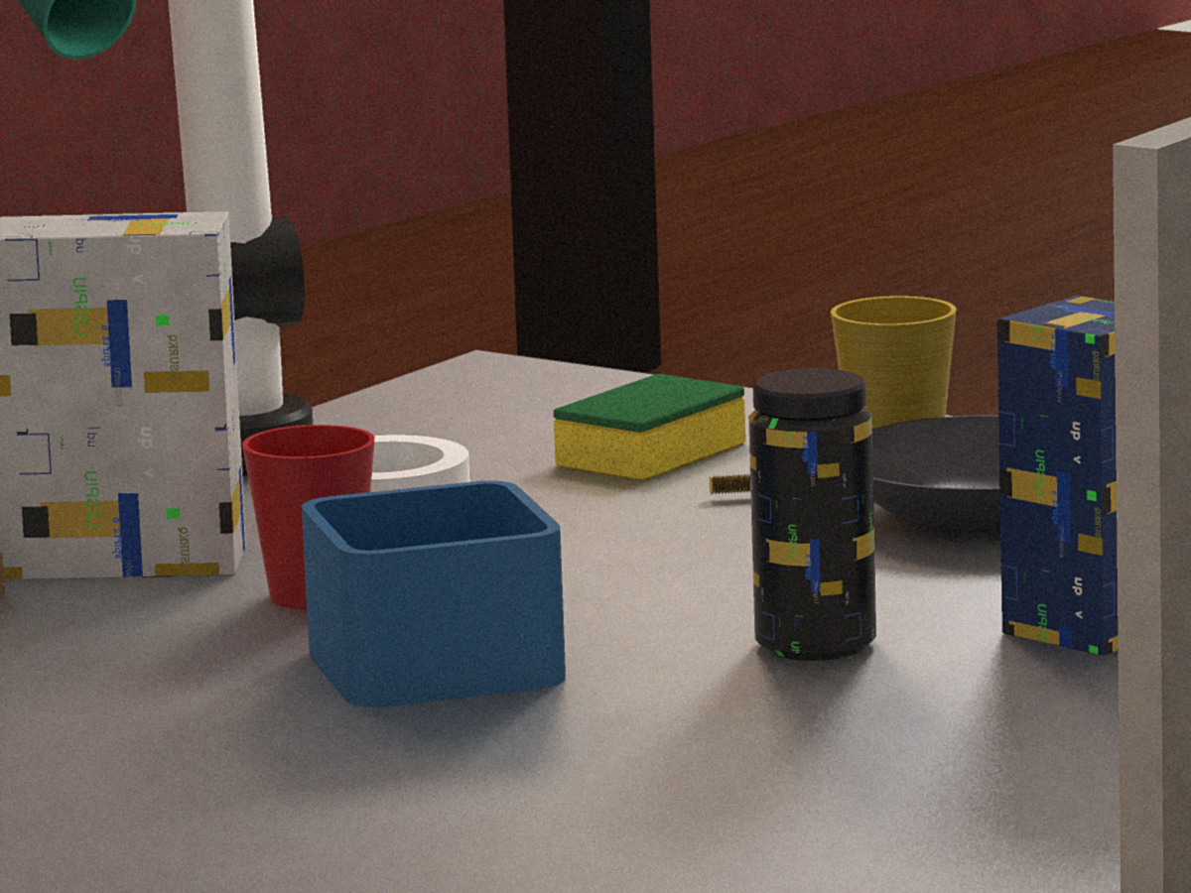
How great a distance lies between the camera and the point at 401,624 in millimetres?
2918

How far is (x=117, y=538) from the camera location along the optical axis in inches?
125.34

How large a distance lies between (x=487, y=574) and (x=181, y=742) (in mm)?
189

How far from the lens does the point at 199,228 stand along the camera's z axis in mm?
3150

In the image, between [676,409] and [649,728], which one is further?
[676,409]

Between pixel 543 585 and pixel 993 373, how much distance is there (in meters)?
3.243

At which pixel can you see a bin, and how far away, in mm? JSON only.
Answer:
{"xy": [434, 593], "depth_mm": 2919}

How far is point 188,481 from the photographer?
3173 mm

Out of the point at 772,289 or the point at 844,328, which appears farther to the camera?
the point at 772,289

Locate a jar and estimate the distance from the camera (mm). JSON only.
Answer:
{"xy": [812, 514], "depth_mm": 2955}

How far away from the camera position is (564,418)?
3387 millimetres

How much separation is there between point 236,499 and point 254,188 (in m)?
0.270

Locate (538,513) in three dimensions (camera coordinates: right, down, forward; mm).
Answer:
(-31, 36, 2972)

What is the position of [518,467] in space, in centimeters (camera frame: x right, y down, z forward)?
(-4.8, 1.3, 340.4)

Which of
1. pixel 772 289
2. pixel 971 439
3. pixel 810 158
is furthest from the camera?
pixel 810 158

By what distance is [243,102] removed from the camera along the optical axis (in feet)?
11.110

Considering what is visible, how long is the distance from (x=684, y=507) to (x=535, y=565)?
37.9cm

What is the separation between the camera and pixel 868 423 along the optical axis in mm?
2965

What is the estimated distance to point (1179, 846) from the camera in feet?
7.279
